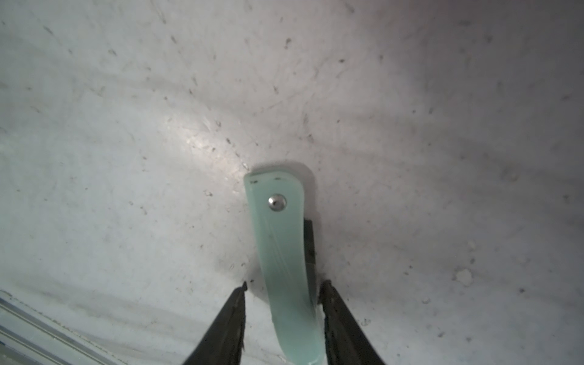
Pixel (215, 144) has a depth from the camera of 8.0 centimeters.
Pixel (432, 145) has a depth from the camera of 7.2 centimeters.
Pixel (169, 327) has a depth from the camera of 11.9 centimeters.
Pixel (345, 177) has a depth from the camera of 7.8 centimeters.
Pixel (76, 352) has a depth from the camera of 13.8 centimeters.
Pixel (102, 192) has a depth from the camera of 9.3 centimeters.
